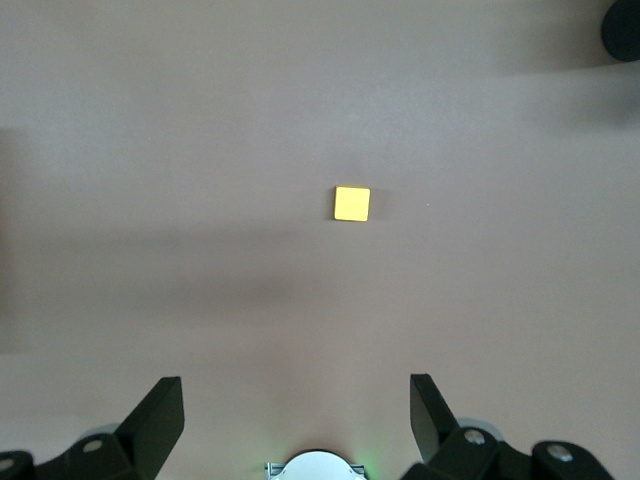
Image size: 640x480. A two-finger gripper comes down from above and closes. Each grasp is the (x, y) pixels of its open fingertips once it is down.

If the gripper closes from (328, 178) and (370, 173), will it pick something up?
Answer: No

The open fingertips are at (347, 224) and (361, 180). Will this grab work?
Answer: Yes

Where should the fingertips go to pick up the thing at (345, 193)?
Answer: [[328, 200], [372, 203]]

